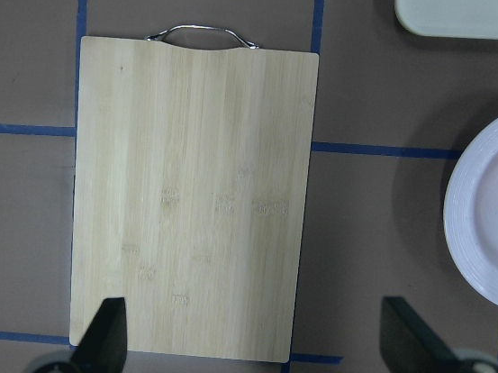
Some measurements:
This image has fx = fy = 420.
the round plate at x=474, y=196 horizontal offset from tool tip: Right: 24.1 cm
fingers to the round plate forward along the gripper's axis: 25.7 cm
